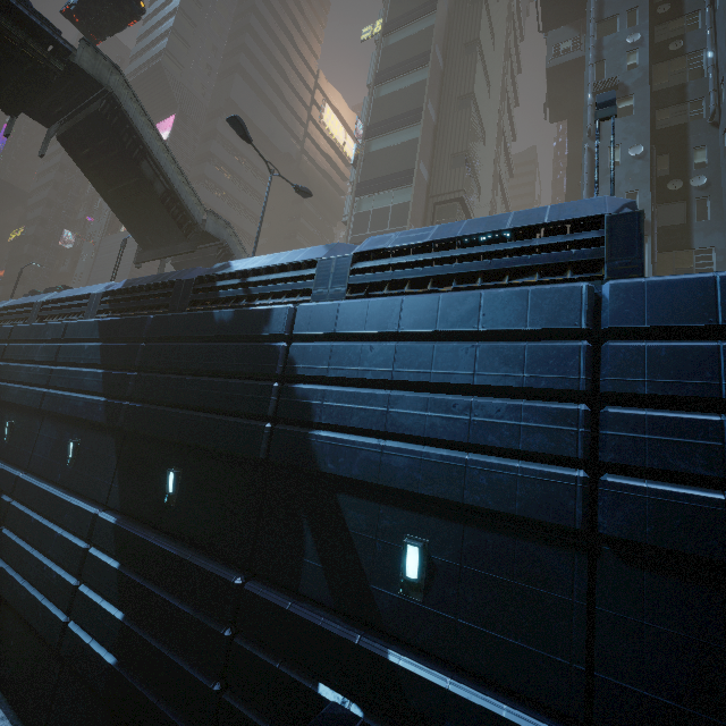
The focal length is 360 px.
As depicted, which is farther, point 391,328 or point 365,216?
point 365,216

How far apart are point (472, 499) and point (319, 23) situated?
7568 centimetres

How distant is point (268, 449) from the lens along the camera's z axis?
8.00 metres

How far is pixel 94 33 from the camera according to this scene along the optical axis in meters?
18.2

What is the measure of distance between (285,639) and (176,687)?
3.13m

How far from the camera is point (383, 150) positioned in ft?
105

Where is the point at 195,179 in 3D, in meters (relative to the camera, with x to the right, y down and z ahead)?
(-19.40, -21.24, 42.09)

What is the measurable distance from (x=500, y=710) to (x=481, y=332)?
5.30m

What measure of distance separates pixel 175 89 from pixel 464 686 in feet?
180

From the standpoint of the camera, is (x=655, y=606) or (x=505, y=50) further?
(x=505, y=50)

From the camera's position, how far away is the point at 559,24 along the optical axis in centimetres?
2792

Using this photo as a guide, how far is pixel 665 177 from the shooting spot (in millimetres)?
19297

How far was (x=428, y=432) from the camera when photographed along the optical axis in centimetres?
617

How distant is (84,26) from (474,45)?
102 ft

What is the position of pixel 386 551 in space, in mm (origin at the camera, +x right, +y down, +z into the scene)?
(400, 3248, 6242)

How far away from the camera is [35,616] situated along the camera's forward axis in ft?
34.9

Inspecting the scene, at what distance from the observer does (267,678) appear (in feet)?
21.4

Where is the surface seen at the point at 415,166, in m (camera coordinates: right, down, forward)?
(4.24, -15.82, 29.17)

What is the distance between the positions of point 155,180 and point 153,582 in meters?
16.1

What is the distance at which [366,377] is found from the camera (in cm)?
704

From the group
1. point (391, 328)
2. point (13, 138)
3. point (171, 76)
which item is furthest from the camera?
point (13, 138)

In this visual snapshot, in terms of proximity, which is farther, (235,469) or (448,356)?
(235,469)

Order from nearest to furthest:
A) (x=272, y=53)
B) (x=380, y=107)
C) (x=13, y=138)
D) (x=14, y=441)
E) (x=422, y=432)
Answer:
(x=422, y=432), (x=14, y=441), (x=380, y=107), (x=272, y=53), (x=13, y=138)
